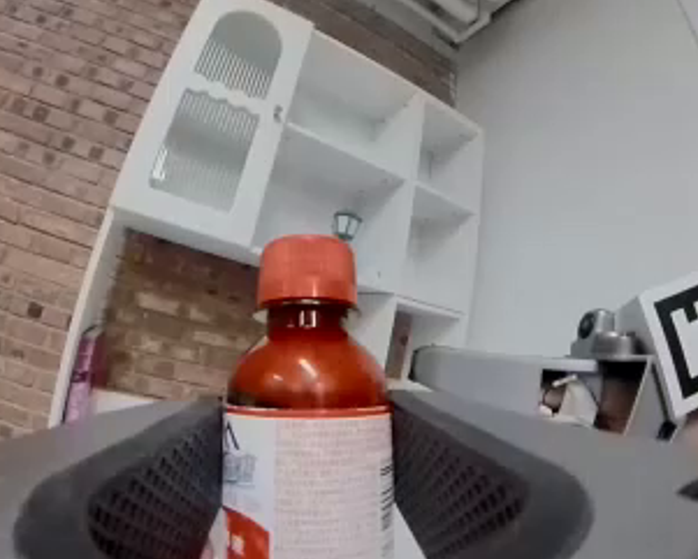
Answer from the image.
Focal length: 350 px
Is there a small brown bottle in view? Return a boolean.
true
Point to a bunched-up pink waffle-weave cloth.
I can't see the bunched-up pink waffle-weave cloth here.
